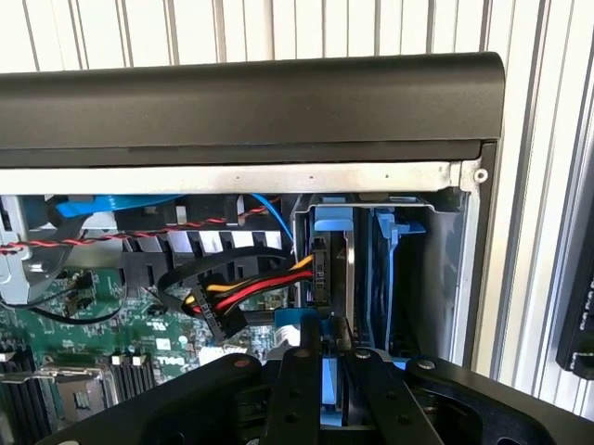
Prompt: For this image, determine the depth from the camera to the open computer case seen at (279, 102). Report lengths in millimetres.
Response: I'd say 133 millimetres.

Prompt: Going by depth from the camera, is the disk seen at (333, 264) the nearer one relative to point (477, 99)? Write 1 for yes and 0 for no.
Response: 0

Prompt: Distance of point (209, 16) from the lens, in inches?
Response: That's 11.4 inches.

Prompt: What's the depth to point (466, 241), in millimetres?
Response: About 143 millimetres.

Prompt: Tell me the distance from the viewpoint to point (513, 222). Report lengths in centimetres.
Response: Maybe 30.6 centimetres.

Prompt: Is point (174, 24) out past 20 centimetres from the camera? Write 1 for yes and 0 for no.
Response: 1

